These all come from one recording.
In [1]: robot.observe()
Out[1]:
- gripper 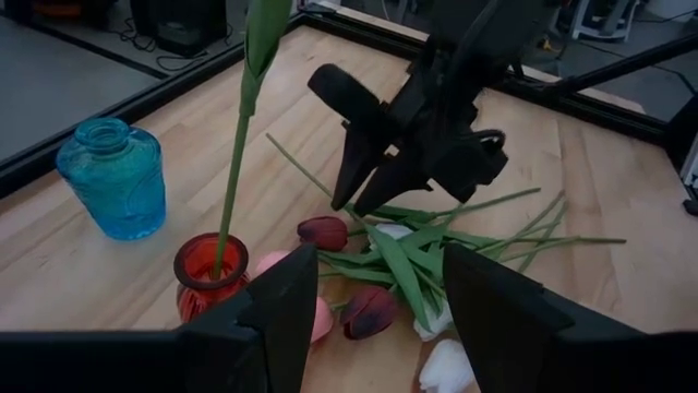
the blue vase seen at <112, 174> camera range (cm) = 26.2
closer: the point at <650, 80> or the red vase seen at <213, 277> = red vase seen at <213, 277>
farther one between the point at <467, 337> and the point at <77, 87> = point at <77, 87>
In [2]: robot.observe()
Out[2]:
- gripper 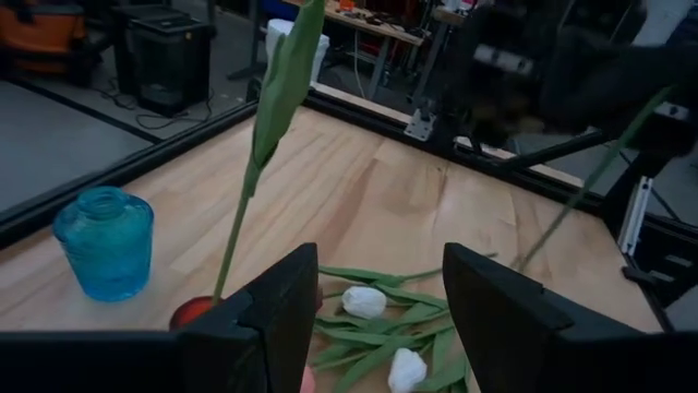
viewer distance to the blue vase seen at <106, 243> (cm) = 28.0
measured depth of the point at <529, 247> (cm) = 55.9
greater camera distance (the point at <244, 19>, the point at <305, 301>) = point at <244, 19>
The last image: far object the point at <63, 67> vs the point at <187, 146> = point at <63, 67>
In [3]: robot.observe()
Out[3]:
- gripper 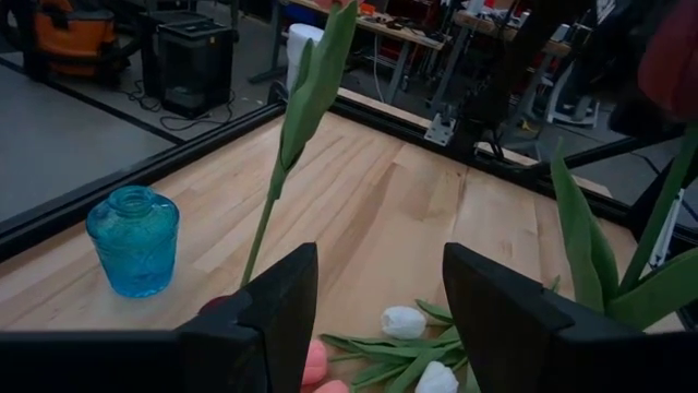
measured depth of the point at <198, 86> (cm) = 225.2
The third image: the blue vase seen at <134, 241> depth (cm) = 29.0
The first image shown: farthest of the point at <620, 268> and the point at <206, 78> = point at <206, 78>
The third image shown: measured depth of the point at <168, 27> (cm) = 205.0
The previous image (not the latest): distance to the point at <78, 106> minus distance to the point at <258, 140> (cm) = 186.5
